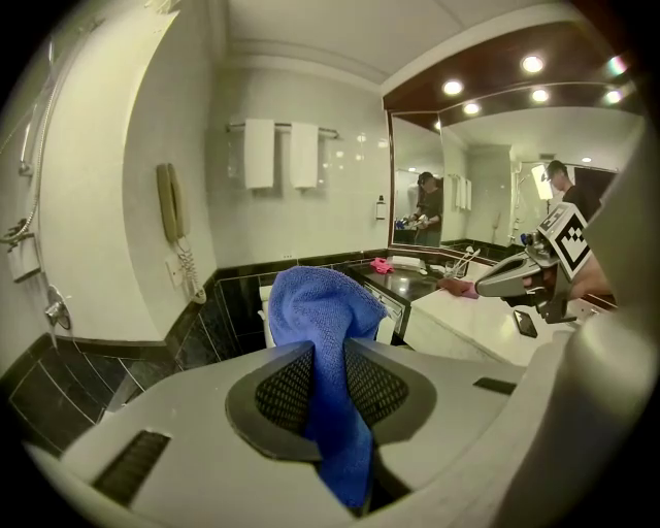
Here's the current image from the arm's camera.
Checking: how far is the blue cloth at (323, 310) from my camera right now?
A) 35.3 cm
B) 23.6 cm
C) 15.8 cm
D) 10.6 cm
D
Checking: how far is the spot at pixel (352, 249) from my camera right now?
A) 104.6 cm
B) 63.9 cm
A
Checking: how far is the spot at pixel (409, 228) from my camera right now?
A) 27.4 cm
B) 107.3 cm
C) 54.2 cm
B
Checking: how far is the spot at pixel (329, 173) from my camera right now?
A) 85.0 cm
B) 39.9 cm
A
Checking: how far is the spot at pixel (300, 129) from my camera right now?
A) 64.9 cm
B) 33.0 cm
A
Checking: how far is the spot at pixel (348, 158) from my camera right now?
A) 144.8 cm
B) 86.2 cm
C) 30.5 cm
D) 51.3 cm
B
